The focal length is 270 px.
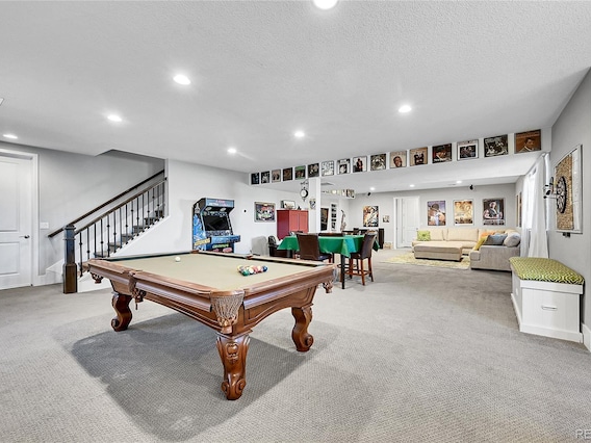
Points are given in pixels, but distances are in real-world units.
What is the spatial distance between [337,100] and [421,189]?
27.9ft

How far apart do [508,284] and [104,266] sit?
19.7 ft

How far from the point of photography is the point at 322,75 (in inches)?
95.9

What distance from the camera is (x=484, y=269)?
6.18 metres

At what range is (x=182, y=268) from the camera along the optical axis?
2.48m

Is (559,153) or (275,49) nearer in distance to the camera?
(275,49)

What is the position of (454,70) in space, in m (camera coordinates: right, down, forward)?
(1.39, -1.32, 2.28)

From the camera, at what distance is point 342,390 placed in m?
1.78

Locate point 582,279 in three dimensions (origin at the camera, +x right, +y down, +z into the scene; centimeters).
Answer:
(261, 52, 231)

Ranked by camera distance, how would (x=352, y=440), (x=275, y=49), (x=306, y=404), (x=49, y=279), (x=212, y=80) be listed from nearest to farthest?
(x=352, y=440)
(x=306, y=404)
(x=275, y=49)
(x=212, y=80)
(x=49, y=279)

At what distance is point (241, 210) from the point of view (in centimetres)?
765

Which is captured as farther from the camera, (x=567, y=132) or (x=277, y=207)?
(x=277, y=207)

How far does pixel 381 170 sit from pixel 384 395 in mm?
4434

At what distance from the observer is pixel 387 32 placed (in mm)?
1843

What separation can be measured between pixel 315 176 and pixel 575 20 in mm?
4850

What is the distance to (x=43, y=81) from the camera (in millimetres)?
2690

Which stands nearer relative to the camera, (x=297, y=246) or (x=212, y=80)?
(x=212, y=80)

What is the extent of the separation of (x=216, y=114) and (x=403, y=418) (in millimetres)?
3510

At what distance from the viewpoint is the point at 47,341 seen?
2.71 m

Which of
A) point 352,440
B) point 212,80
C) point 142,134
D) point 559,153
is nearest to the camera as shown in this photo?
point 352,440

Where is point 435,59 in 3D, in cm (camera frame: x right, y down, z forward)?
(115, -132, 214)

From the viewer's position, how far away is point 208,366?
7.10ft

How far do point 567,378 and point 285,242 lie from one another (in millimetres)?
4539
